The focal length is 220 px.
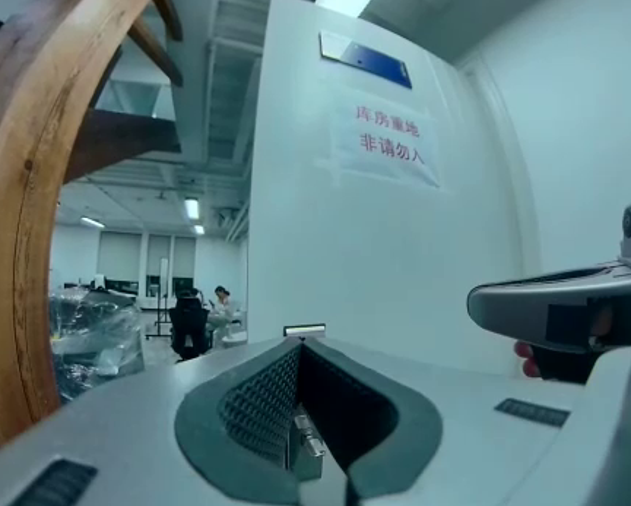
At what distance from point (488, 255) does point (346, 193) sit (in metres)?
0.480

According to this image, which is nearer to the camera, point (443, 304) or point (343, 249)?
point (343, 249)

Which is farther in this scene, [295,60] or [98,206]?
[98,206]

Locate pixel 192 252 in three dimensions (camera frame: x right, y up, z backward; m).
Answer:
(-2.108, -0.015, -3.450)

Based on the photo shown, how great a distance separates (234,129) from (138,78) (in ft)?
5.880

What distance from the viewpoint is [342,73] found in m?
0.418

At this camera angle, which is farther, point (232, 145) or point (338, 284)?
point (232, 145)

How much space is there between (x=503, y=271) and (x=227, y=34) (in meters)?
1.728

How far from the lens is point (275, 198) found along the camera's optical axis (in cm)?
34.4

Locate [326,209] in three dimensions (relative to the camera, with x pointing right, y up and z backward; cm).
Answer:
(1.9, 7.4, -37.6)

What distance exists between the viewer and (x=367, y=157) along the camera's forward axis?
417 mm

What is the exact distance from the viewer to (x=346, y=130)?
0.405 m

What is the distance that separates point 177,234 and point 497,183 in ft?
13.390

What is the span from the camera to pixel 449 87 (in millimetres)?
585

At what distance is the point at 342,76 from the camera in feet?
1.367

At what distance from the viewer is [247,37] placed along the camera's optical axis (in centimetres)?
90.8

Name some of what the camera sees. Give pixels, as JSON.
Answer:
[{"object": "small metal key", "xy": [306, 440]}]

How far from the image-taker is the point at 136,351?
73.4 centimetres
